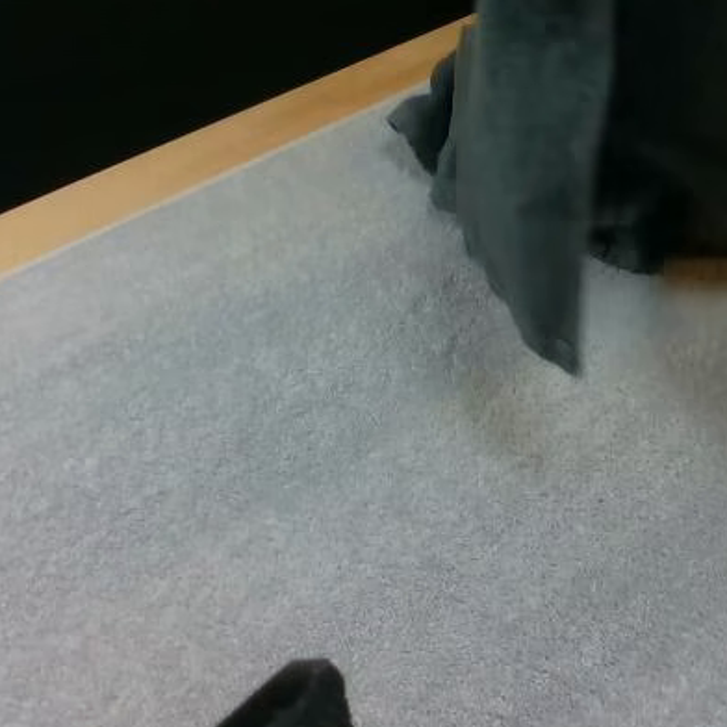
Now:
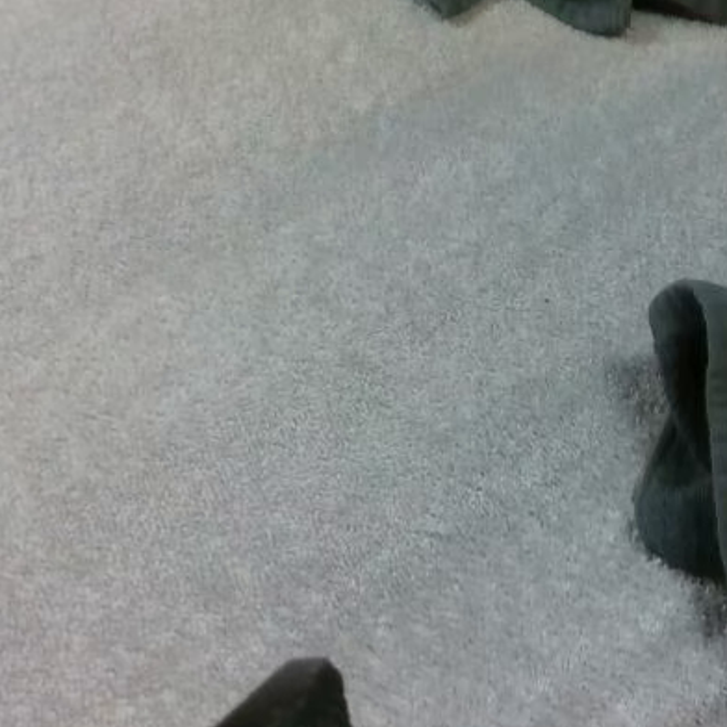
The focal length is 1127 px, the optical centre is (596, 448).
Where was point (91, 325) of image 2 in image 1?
[209, 547]
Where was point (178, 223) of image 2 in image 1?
[283, 456]
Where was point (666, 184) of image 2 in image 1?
[704, 392]
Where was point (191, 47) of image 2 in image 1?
[295, 310]
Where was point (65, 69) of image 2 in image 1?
[191, 336]
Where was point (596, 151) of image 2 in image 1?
[641, 368]
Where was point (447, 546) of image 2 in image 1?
[517, 725]
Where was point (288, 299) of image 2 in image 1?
[375, 514]
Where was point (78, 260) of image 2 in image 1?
[200, 493]
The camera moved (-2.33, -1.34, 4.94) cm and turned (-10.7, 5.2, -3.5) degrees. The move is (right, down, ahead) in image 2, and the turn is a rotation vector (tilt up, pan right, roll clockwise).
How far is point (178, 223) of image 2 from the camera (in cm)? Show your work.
Match in image 1: (283, 456)
Lens distortion: small
Corrected for the turn = (283, 456) rotated by (10.7, -5.2, 3.5) degrees = (169, 217)
Parallax in x = 169 - 178 = -9 px, too small to triangulate
Depth by eye ≈ 46.5 cm
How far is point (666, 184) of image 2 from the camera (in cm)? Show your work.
Match in image 1: (704, 392)
Lens distortion: small
Corrected for the turn = (704, 392) rotated by (10.7, -5.2, 3.5) degrees = (612, 181)
Parallax in x = 612 - 666 = -54 px
Pixels from centre = 612 - 596 = 16 px
Depth = (focal length · move right - pixels from centre · move ahead) / parallax = (1127 · (-2.33) - 16 · 4.94) / (-54) = (-2625.91 - 79.04) / (-54) = -2704.95 / (-54) = 50.1 cm
